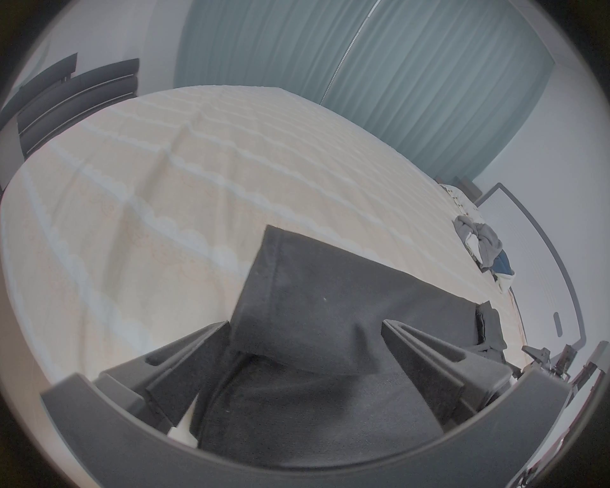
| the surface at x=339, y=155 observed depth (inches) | 13.5 |
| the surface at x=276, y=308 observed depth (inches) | 3.9 |
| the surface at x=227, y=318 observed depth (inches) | 3.7 |
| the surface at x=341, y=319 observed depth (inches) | 4.5 |
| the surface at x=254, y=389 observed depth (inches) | 2.7 |
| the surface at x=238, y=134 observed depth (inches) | 9.1 |
